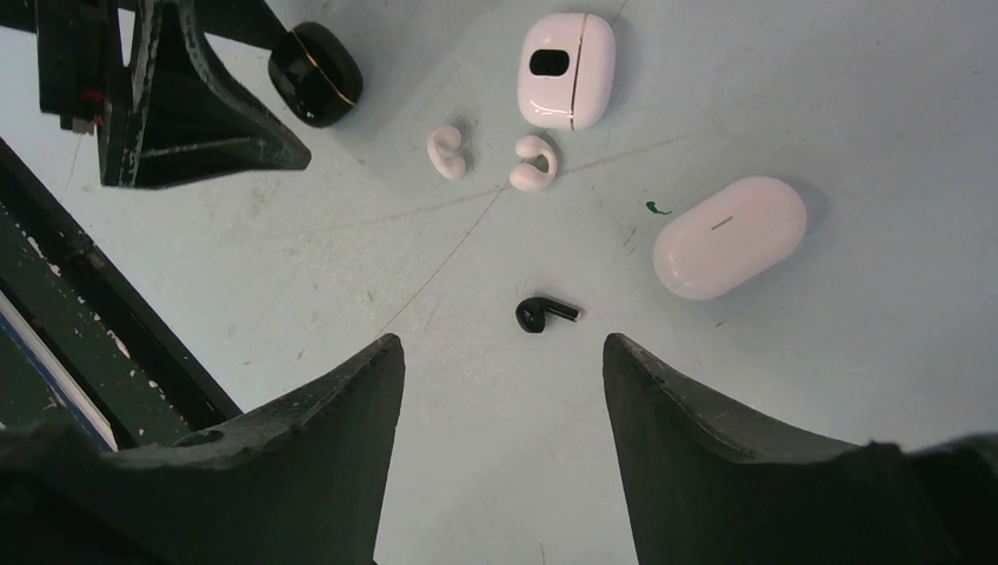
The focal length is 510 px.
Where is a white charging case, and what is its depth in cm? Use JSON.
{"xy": [570, 47], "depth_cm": 23.1}
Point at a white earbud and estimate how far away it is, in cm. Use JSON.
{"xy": [529, 179], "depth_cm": 24.8}
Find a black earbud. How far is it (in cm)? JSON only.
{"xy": [531, 308], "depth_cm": 25.5}
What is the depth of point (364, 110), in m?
0.284
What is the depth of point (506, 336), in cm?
26.7
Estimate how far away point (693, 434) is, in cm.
7.7
